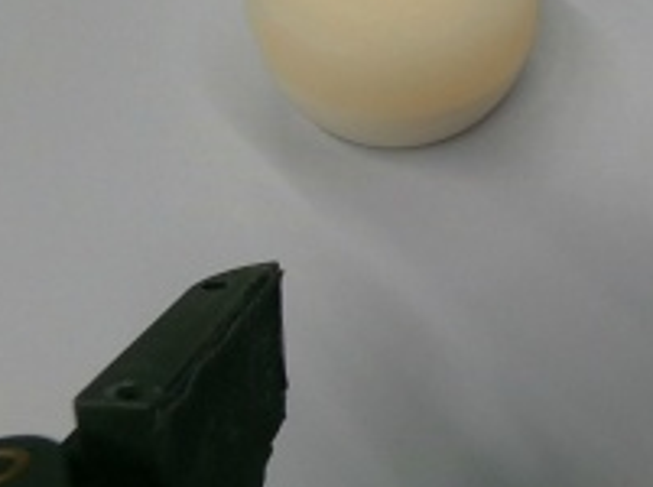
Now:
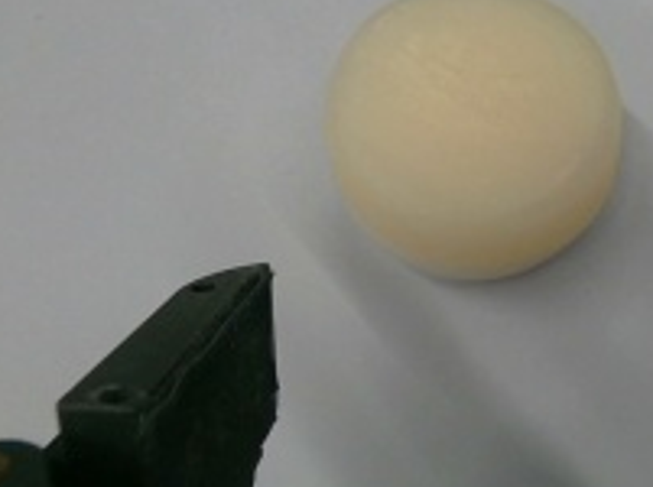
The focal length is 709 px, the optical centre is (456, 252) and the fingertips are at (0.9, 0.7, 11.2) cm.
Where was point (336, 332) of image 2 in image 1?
[298, 240]
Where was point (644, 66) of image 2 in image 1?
out of view
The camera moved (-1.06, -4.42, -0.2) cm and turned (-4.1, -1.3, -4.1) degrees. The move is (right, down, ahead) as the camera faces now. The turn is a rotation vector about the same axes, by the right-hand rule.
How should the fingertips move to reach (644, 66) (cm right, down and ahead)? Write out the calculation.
In image 1: out of view, so can't triangulate
Estimated depth: about 18.8 cm
Right of the camera = (x - centre x) * depth / focal length = (644 - 456) * 18.8 / 709 = 5.0 cm
Down from the camera = (y - centre y) * depth / focal length = (66 - 252) * 18.8 / 709 = -4.9 cm
Offset = (right, down, depth) - fingertips = (5.0, -4.9, 18.8) - (0.9, 0.7, 11.2) = (4.1, -5.6, 7.6) cm
If I closed now, would that point be between the fingertips? no
